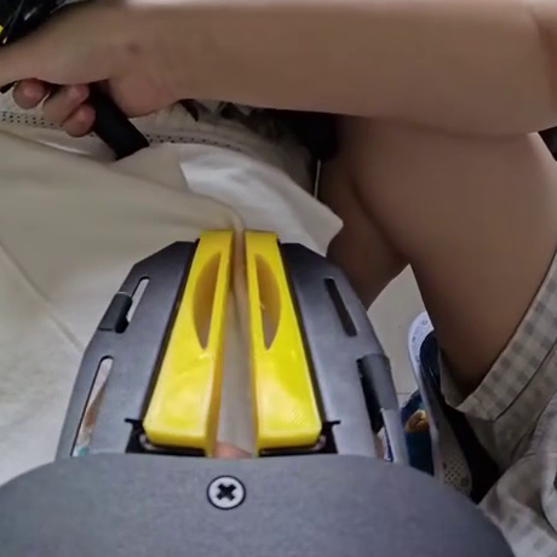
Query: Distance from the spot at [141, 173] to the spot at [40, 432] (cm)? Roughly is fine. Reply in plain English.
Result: Measured point to point, the spot at [40, 432] and the spot at [141, 173] are 15 centimeters apart.
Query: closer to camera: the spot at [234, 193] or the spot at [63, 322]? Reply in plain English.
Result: Weighing the spot at [234, 193] against the spot at [63, 322] for camera distance, the nearer is the spot at [63, 322].
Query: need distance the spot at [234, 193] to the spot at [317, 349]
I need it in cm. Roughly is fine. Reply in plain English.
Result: The direct distance between the spot at [234, 193] and the spot at [317, 349] works out to 15 centimeters.
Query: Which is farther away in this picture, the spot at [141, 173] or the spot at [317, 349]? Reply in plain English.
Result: Of the two, the spot at [141, 173] and the spot at [317, 349], the farther is the spot at [141, 173].
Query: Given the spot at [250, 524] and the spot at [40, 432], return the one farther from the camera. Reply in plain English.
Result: Of the two, the spot at [250, 524] and the spot at [40, 432], the farther is the spot at [40, 432].
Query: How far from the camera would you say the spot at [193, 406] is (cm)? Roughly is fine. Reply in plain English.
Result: The spot at [193, 406] sits 7 centimeters from the camera.
